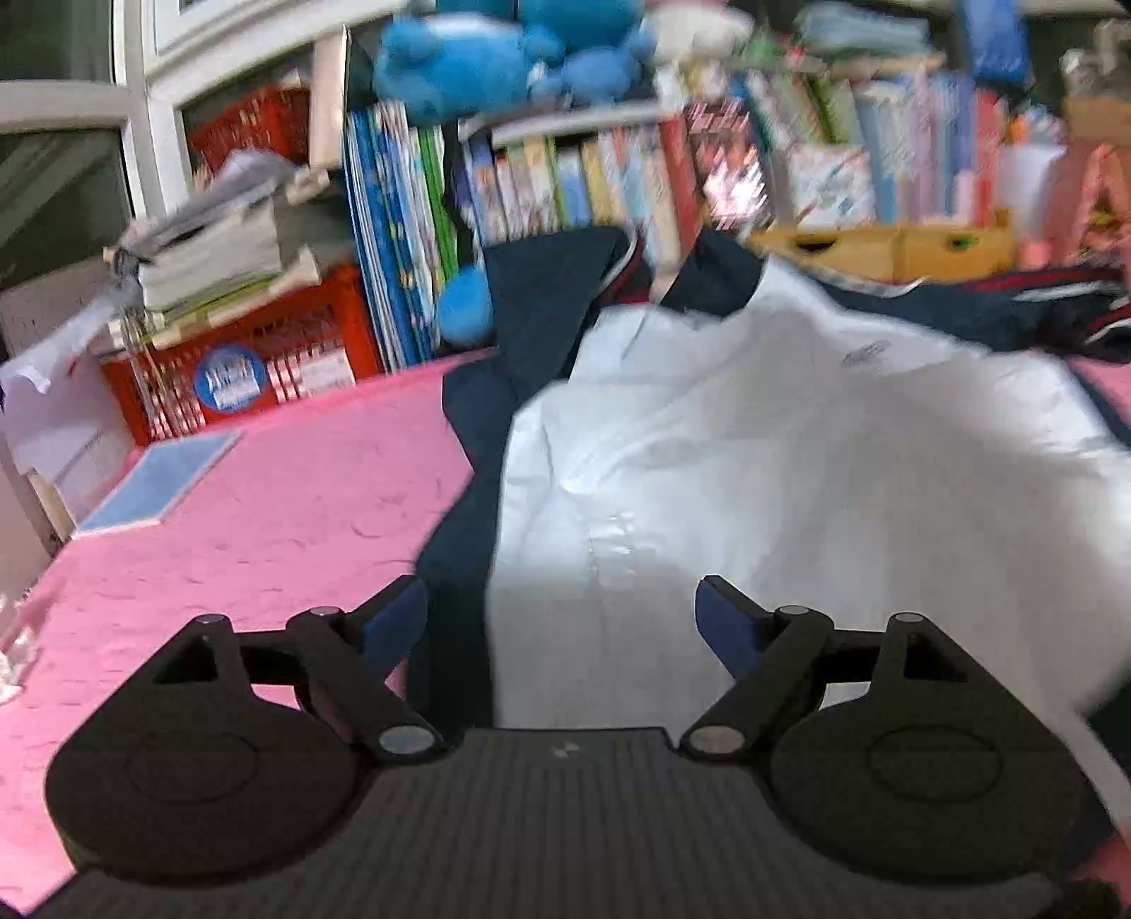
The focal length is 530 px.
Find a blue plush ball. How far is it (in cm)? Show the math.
Pixel: (465, 314)
Edge pixels: (464, 268), (464, 348)
Apparent size = 348 − 268 = 80 px
Actual size ≈ 7.9 cm
Distance = focal length × actual size / apparent size = 530 × 7.9 / 80 = 52.3 cm
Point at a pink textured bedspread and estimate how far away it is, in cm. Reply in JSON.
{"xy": [327, 495], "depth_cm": 34.3}
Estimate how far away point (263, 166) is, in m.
0.385
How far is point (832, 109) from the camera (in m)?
0.491
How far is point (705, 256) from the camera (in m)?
0.479
